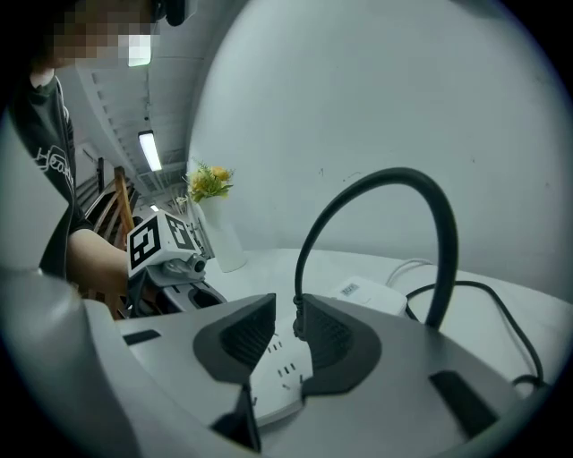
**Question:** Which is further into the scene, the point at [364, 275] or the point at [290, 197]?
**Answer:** The point at [290, 197].

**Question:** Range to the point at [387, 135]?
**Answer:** 198 mm.

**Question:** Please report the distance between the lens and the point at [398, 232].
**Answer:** 238 mm.

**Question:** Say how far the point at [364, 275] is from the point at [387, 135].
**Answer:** 278 mm.

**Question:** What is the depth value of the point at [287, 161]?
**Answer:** 409 mm.

